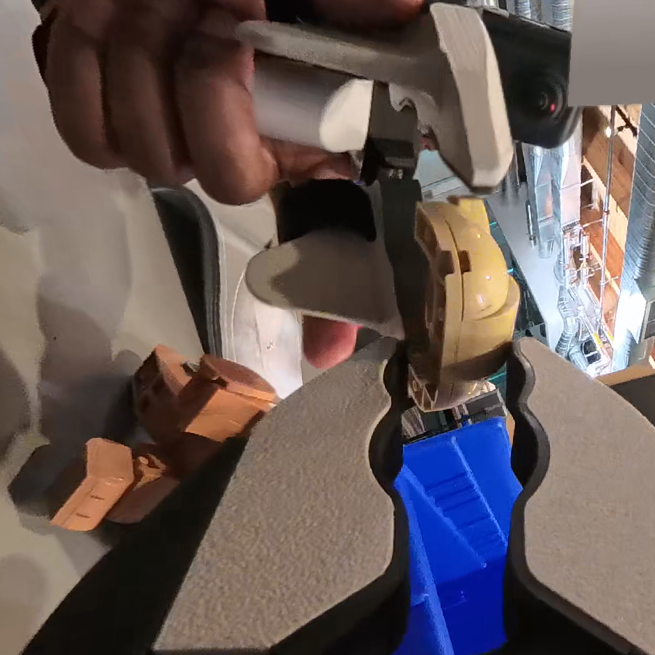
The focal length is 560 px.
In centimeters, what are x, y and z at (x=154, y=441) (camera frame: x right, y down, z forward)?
(-5.3, 3.9, 20.0)

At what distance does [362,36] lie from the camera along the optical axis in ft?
0.477

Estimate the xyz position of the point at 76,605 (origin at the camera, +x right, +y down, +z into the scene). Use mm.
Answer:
(-28, 34, 73)

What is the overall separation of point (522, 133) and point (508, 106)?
0.043ft

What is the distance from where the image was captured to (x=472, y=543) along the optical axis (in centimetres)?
39.0

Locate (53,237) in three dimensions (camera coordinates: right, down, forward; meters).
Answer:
(-0.091, -0.030, 0.233)

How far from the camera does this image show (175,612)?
0.070m

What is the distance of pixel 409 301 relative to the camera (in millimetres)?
137

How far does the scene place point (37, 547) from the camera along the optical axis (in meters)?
0.164

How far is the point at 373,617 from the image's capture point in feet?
0.221

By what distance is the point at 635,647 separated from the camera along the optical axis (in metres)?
0.054

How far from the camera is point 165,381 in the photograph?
0.700ft

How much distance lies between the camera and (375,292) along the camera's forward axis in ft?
0.586
